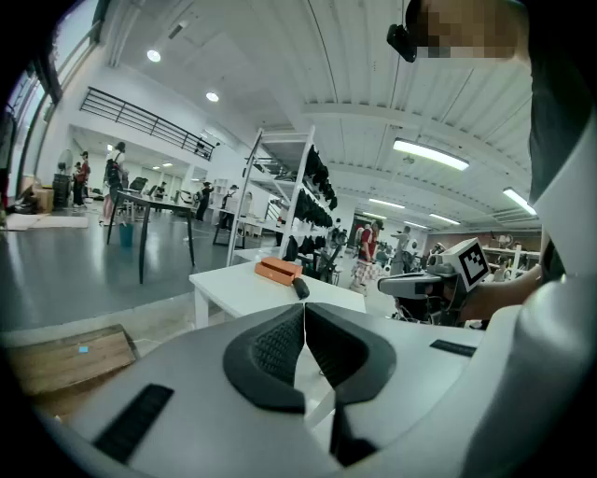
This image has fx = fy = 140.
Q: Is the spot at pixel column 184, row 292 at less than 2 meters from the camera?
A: Yep
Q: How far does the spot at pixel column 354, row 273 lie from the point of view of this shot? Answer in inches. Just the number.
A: 109.1
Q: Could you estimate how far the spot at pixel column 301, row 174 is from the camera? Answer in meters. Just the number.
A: 1.134
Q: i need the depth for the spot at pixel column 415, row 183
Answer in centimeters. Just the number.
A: 279.2
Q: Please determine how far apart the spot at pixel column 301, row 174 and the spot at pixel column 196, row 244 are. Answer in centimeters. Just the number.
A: 254.1
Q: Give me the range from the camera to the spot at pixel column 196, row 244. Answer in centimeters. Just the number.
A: 242.0
